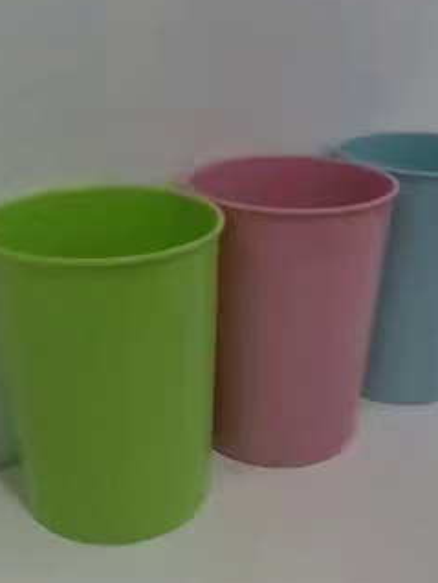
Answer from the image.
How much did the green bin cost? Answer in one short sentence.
I can't tell the green bin's price from the photo.

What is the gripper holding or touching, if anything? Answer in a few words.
Nothing that can be seen

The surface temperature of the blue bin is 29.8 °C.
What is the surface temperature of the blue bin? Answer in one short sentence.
The blue bin's surface temperature is 29.8 °C.

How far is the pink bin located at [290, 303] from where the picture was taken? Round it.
54 centimetres.

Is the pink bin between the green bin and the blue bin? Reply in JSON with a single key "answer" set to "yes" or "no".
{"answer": "yes"}

